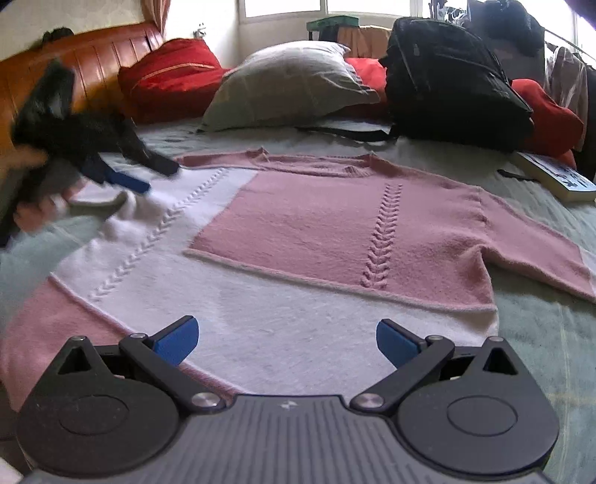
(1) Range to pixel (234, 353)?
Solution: About 174 mm
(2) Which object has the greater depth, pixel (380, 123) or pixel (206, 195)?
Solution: Pixel (380, 123)
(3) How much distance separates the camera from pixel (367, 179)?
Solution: About 351 mm
